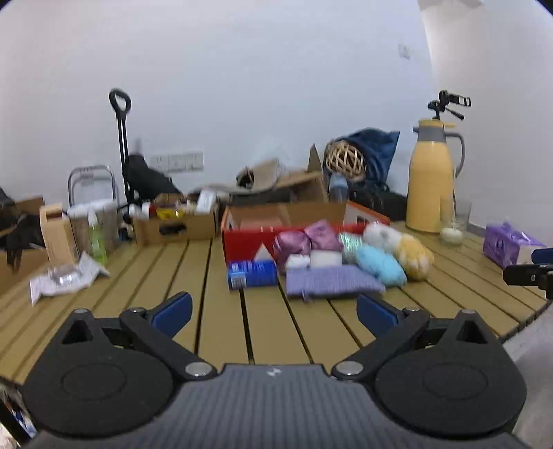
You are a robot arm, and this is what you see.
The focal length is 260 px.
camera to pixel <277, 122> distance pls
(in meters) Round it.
1.13 m.
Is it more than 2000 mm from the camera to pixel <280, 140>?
No.
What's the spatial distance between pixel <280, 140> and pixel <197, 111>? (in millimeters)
411 mm.
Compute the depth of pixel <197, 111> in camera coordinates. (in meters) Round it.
1.05 m.
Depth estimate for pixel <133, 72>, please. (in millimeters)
930 mm.
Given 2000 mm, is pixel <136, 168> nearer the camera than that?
Yes.
